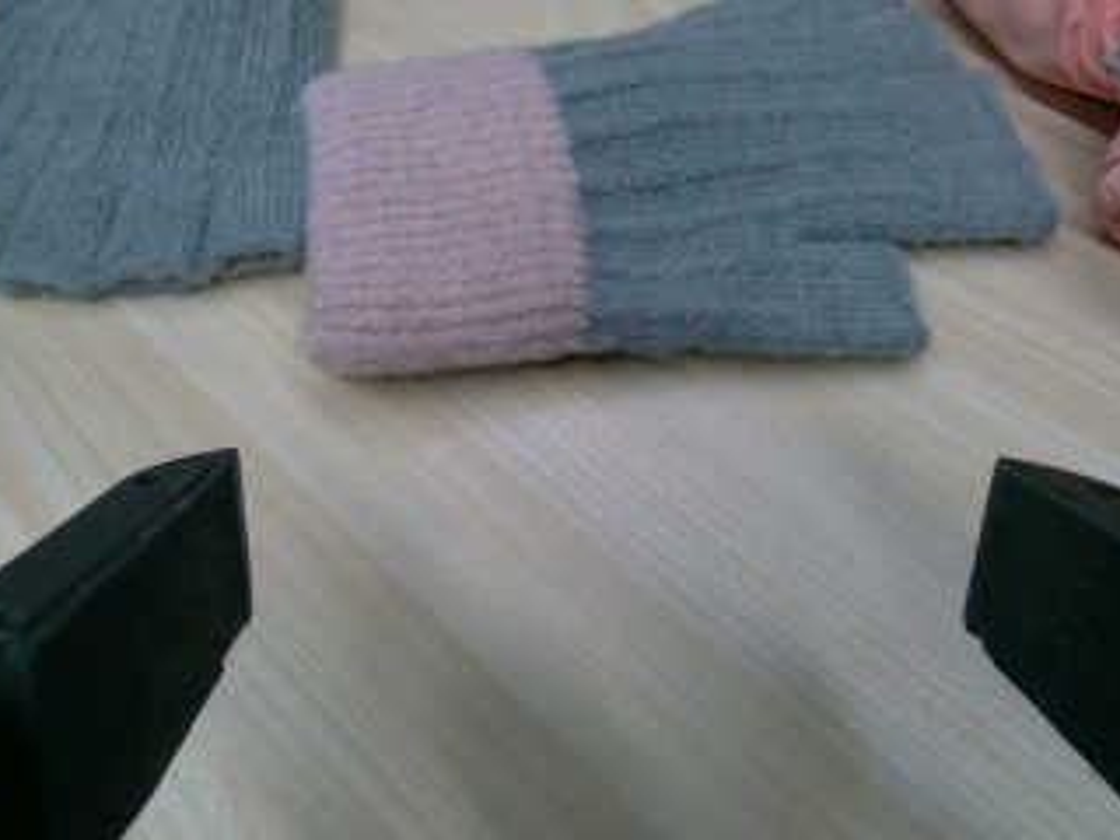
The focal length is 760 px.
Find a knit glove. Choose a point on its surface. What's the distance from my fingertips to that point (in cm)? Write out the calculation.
Where the fingertips would meet: pixel (591, 464), depth ≈ 11.2 cm
Knit glove: pixel (649, 194), depth ≈ 15.7 cm
Forward = object depth - fingertip depth = 15.7 - 11.2 = 4.5 cm
Right of the fingertips ≈ 1.6 cm
Down from the fingertips ≈ -5.3 cm
Distance = √(forward² + right² + down²) = √(4.5² + 1.6² + (-5.3)²) = 7.1 cm
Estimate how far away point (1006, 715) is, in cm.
11.6
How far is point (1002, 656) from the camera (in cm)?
8.4
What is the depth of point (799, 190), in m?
0.159
